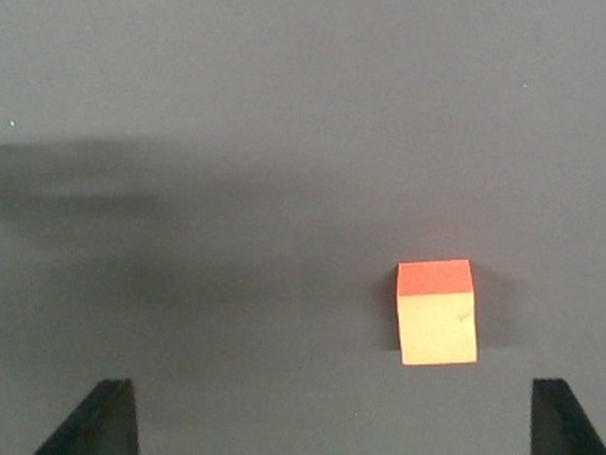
Work out which of pixel (472, 400) and the orange block @ (436, 311) is closer to the camera.
Answer: The orange block @ (436, 311).
Tell me the distance from the viewpoint to pixel (225, 447). Report lengths in cm. A rough figure will do. Spell it out.
Answer: Sixty-nine centimetres.
More than 70 centimetres between the camera and pixel (599, 129)?
Answer: No.
which is deeper pixel (349, 37) or pixel (119, 316)
Answer: Pixel (119, 316).
What depth does the camera see pixel (424, 400) at (cm)? A rough figure will do. Spell it out.
Answer: Sixty-four centimetres.
